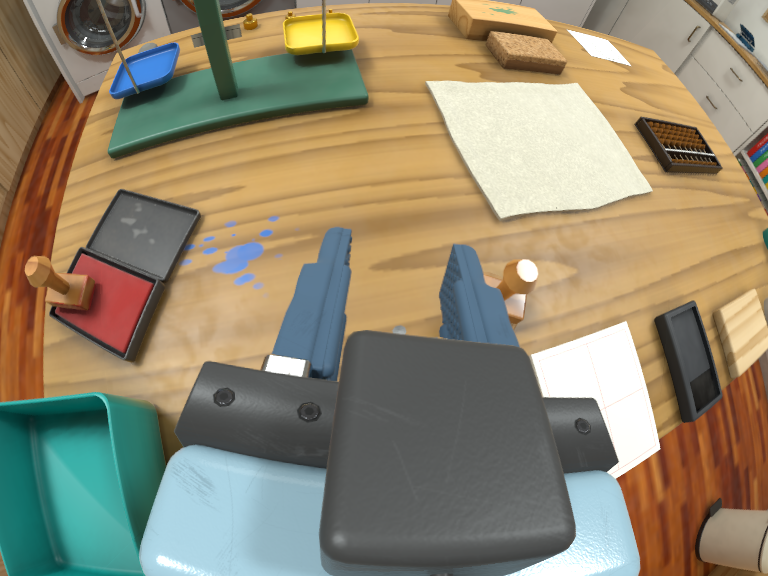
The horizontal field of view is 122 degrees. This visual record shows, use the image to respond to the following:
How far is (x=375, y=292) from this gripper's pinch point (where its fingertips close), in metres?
0.129

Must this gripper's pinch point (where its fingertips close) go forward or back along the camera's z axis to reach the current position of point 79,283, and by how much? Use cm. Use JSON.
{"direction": "forward", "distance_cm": 6.8}

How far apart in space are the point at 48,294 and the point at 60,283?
31 millimetres

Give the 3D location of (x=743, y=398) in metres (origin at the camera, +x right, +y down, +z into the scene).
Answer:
(1.717, 0.528, 1.050)

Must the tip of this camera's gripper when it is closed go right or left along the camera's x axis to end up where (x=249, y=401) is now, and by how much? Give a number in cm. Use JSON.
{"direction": "left", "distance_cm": 3.3}

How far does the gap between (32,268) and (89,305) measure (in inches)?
2.62

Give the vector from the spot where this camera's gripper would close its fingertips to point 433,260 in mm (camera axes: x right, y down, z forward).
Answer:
(35, -12, 143)

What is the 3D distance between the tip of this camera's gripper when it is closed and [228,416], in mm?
108

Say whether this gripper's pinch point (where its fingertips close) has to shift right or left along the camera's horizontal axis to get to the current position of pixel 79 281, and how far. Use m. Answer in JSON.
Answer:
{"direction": "left", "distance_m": 0.261}

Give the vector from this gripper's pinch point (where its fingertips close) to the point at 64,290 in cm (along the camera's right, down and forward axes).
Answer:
(-27.1, 1.3, 5.9)

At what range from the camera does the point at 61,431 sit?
206 millimetres

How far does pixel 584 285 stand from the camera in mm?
309

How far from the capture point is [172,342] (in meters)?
0.252

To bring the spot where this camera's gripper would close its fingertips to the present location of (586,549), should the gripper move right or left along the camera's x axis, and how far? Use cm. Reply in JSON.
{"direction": "right", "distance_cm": 3.1}

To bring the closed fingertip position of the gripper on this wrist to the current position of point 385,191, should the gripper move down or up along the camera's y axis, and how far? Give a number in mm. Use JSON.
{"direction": "up", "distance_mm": 77}

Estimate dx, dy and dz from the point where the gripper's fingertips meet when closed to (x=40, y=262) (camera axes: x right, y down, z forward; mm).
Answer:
(-262, -8, 24)

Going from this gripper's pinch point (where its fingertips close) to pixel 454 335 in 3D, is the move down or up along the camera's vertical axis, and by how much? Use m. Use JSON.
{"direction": "down", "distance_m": 0.028}

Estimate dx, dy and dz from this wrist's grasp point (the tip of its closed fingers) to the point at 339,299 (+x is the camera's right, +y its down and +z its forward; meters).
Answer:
(-0.020, 0.015, -0.046)

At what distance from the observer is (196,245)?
283 mm

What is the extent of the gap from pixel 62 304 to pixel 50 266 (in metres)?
0.044
